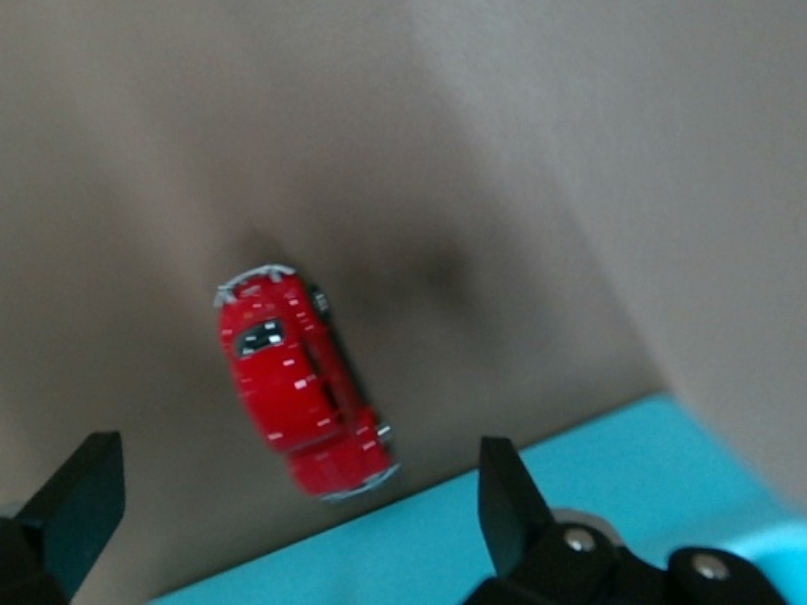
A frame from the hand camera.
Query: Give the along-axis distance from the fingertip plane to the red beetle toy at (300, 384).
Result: 8.0 cm.
